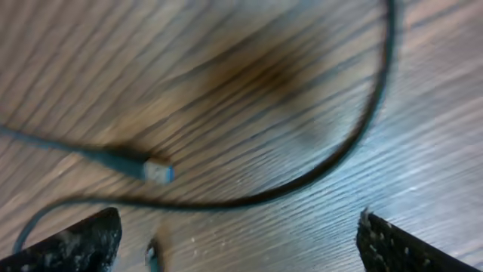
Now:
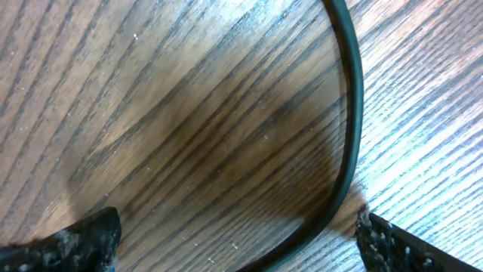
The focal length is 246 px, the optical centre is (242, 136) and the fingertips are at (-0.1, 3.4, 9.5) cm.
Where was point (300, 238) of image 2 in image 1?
[306, 181]
